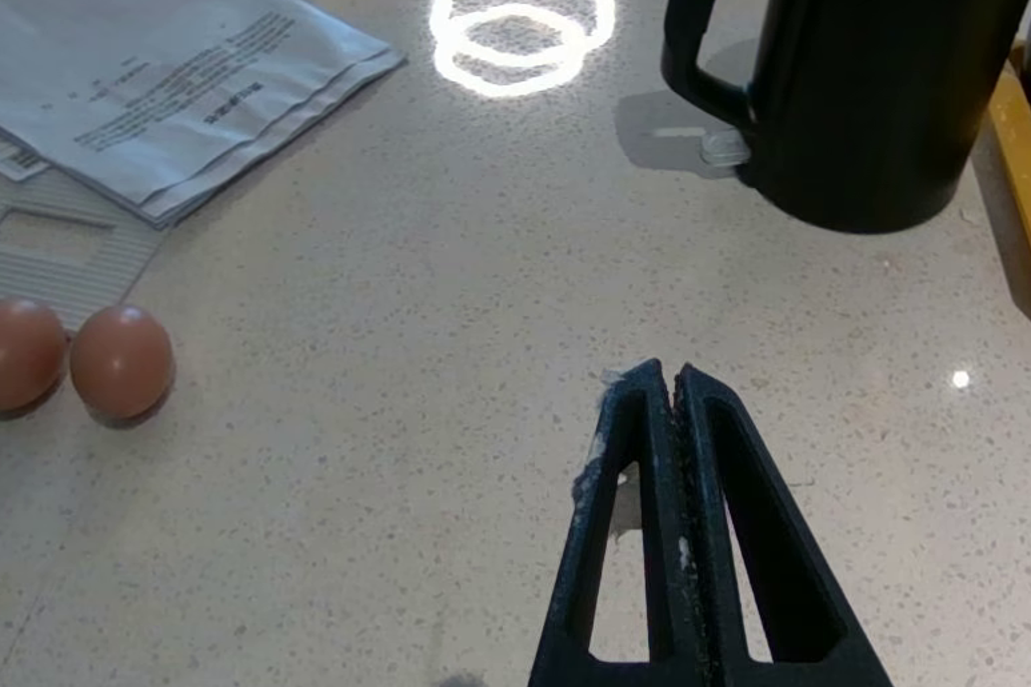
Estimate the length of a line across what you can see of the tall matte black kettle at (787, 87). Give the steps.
Physical span ~ 16.7 cm
Edge pixels: (671, 87), (994, 87)
Span in the image = 994 - 671 = 323 px
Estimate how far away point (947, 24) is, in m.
0.407
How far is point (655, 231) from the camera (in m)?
0.504
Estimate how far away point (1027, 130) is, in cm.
51.4
